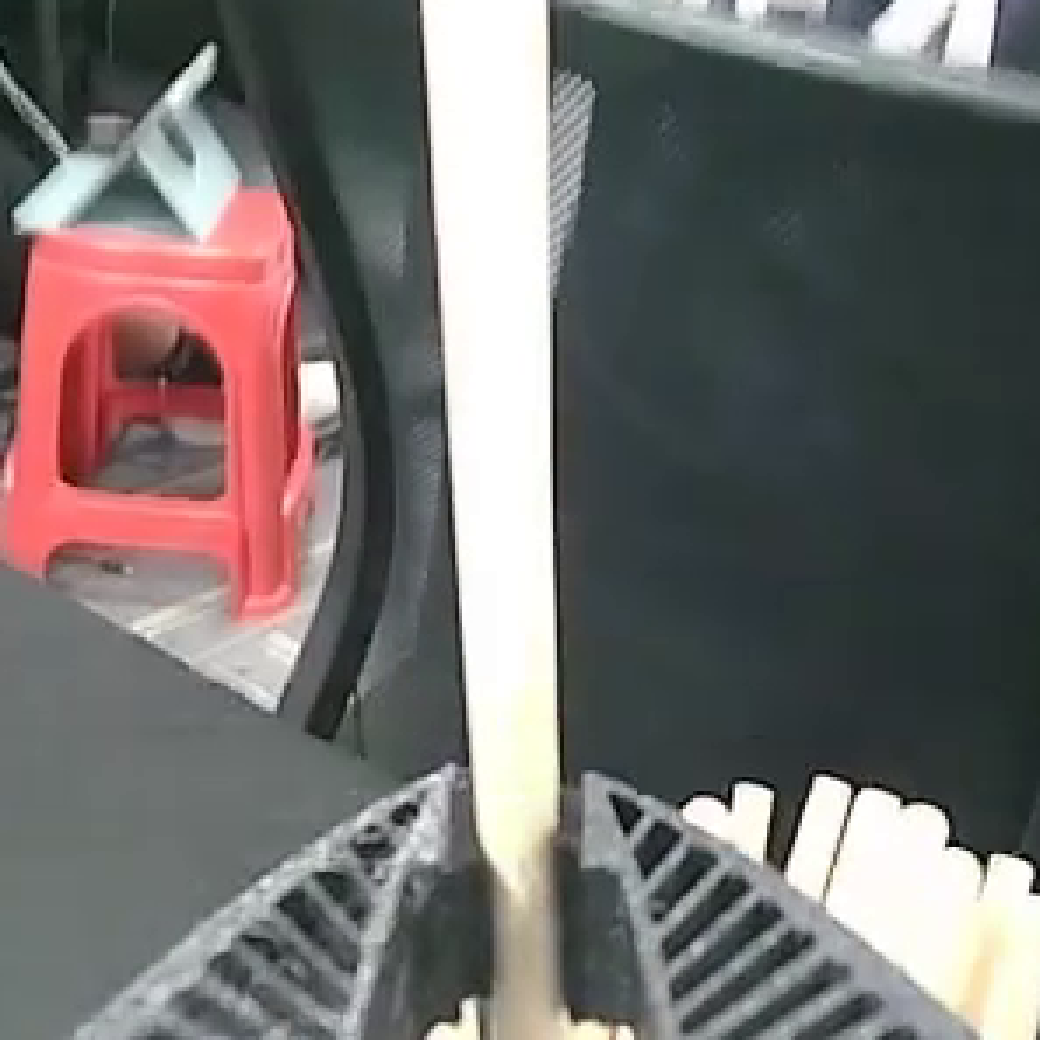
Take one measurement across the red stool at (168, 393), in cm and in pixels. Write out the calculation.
Actual span: about 30.1 cm
Endpoints: (23, 377), (298, 408)
Span in the image = sqrt((298 - 23)^2 + (408 - 377)^2) = 277 px
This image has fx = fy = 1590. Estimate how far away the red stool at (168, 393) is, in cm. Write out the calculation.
Distance from the camera = focal length * actual span / span in the image = 1590 * 30.1 / 277 = 172.8 cm
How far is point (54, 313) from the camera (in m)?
1.742
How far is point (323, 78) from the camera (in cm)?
63.2
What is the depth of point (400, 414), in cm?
71.6
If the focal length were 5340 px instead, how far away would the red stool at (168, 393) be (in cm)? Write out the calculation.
Distance from the camera = focal length * actual span / span in the image = 5340 * 30.1 / 277 = 580.3 cm
